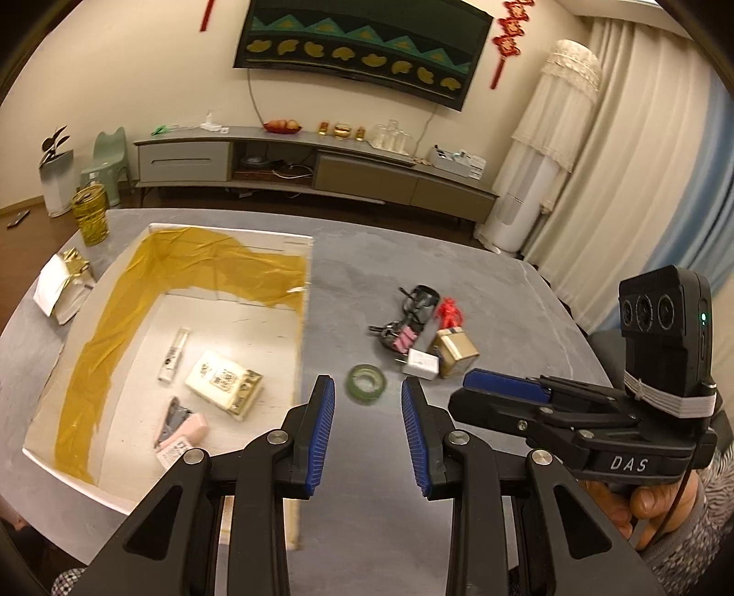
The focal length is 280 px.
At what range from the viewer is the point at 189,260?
0.314 meters

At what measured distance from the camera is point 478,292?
0.562 meters

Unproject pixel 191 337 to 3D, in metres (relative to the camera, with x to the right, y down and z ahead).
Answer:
(-0.226, 0.035, 0.312)

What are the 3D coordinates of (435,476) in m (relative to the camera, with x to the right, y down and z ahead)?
(0.019, 0.046, 0.067)

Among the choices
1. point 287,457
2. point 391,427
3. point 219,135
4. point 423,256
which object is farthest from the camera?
point 219,135

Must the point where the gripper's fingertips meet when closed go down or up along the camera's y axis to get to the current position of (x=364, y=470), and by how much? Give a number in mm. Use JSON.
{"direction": "down", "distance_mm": 131}

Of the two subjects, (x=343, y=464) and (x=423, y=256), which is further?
(x=423, y=256)

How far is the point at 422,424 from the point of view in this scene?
8.6 centimetres

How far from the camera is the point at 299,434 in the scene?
8.0cm

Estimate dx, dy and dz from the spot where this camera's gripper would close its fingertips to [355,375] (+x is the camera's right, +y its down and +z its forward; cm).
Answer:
(-1.3, 4.5, 21.0)

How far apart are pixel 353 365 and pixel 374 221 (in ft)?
4.776

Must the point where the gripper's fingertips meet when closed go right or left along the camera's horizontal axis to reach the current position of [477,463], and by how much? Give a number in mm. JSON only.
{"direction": "right", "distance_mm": 31}

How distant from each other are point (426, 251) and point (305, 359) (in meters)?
0.407

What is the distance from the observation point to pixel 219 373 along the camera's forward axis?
26.6 centimetres

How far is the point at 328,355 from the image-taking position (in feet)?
1.174

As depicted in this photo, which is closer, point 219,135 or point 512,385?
point 512,385

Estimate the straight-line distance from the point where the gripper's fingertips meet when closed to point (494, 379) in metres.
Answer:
0.094

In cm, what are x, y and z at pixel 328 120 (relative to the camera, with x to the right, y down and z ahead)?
(-24.2, -119.1, 146.6)

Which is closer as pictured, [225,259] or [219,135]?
[225,259]

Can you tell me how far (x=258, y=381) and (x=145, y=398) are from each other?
0.145m

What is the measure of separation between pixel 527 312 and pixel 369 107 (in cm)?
158.4

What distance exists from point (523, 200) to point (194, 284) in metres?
1.921

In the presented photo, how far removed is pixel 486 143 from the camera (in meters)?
1.673

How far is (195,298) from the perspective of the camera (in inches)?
14.01

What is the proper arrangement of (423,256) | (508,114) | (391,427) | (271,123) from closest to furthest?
(391,427) < (423,256) < (271,123) < (508,114)

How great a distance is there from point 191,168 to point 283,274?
1.435 meters

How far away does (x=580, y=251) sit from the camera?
58.47 inches
